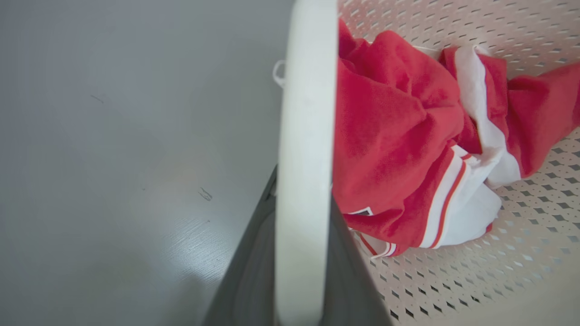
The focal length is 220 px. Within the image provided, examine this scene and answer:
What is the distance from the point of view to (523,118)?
0.506ft

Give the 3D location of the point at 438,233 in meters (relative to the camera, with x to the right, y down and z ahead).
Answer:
(0.112, 0.058, 0.163)

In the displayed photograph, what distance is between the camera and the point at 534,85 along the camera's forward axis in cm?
14.9

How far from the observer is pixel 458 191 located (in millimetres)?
154

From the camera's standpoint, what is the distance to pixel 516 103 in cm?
15.7

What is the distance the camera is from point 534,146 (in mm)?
150

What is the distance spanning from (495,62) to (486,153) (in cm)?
7.6

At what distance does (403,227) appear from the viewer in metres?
0.160

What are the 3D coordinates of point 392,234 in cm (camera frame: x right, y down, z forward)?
(7.7, 5.8, 16.2)

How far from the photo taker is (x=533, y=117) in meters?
0.149

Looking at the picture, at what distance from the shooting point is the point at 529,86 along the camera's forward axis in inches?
5.99

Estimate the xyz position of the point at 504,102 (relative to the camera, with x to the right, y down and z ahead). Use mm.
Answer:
(169, -43, 167)

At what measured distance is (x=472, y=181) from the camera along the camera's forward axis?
0.157 m
